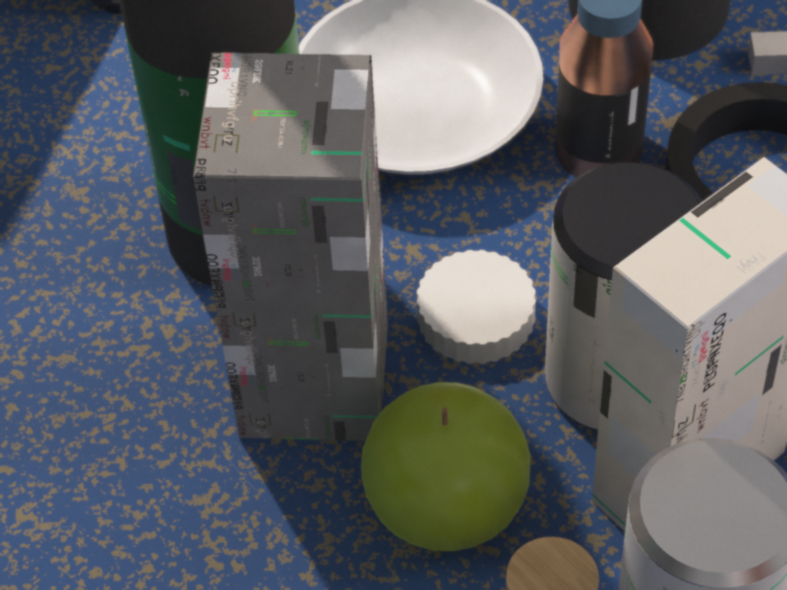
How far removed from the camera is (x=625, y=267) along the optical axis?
29.50 inches

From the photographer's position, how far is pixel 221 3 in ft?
2.682

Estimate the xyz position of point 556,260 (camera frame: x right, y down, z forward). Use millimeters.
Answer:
(70, -15, 840)

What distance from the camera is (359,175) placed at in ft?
2.502

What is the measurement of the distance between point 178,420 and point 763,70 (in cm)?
36.7

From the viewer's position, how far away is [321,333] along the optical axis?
84.4cm

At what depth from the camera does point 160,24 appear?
82.7 cm

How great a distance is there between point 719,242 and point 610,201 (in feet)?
0.290

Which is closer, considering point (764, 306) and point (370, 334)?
point (764, 306)

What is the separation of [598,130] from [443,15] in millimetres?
131

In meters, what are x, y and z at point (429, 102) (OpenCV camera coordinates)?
(0.019, -0.101, 1.033)

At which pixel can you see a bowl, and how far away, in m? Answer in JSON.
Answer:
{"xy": [437, 77], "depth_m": 1.044}

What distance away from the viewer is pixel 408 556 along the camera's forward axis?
873 mm

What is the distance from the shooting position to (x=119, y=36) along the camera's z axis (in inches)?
42.37

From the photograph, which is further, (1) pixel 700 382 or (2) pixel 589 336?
(2) pixel 589 336

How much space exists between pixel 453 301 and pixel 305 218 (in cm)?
17.2

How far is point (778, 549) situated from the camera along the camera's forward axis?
730mm

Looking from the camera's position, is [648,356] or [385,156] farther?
[385,156]
